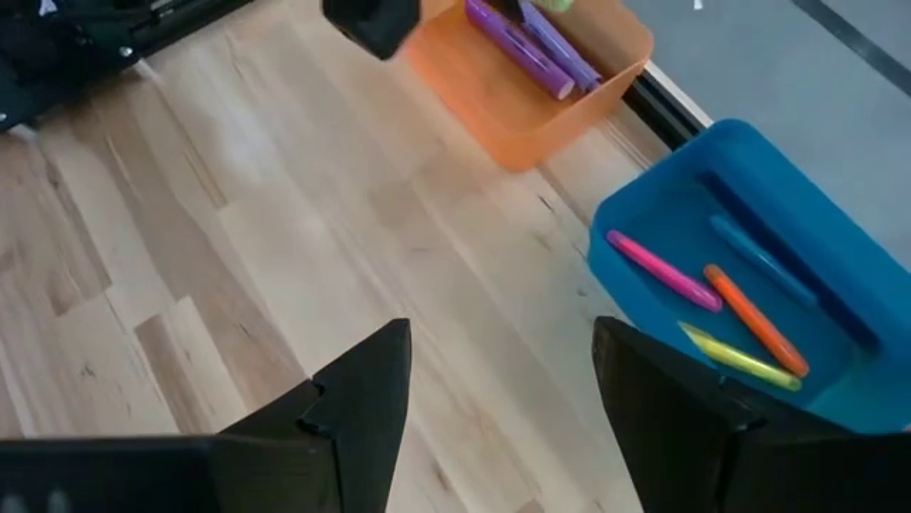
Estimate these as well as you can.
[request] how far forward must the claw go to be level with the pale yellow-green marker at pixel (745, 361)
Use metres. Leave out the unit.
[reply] 0.159
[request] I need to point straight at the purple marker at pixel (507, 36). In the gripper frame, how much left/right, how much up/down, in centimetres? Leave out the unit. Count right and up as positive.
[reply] [+2.6, +9.3]
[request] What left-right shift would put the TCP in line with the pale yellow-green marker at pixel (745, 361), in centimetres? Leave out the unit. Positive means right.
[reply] +17.1
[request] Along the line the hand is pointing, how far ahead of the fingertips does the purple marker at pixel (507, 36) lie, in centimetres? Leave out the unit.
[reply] 32.4
